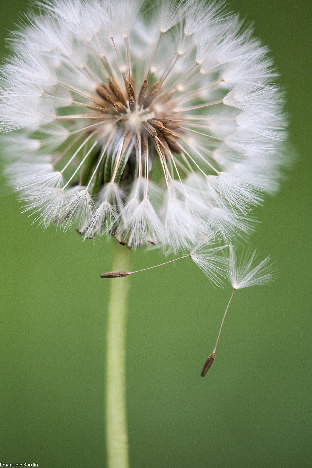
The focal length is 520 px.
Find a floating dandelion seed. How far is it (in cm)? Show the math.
Position in the image: (244, 280)
Edges: (200, 374), (255, 251)
Size in the image = √((255 − 200)² + (374 − 251)²) = 135 px
Actual size ≈ 1.9 cm
Distance from the camera = focal length × actual size / size in the image = 520 × 1.9 / 135 = 7.3 cm
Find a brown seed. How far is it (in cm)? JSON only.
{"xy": [114, 274], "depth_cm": 6.7}
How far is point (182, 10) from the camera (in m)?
0.073
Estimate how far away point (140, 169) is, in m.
0.067
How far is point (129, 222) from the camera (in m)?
0.067
